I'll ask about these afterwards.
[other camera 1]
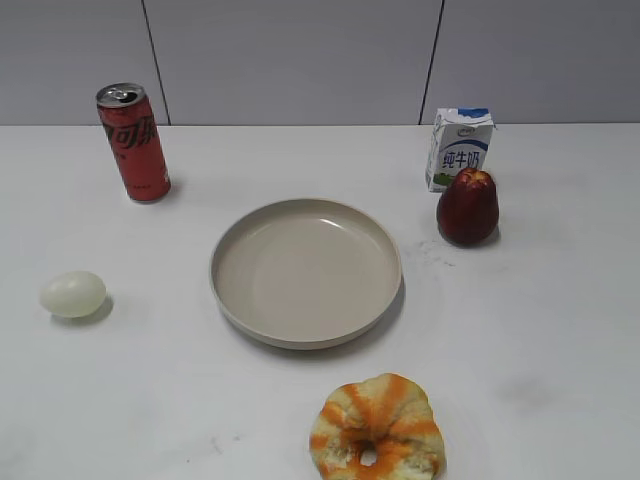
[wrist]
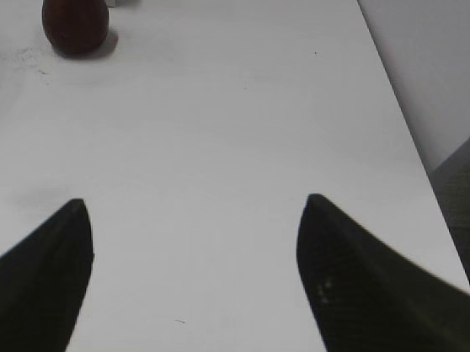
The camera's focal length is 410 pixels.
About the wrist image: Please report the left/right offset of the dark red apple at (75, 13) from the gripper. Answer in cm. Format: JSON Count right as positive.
{"right_cm": -12.1}
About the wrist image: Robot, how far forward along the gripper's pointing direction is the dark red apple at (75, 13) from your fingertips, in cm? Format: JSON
{"value_cm": 35.5}
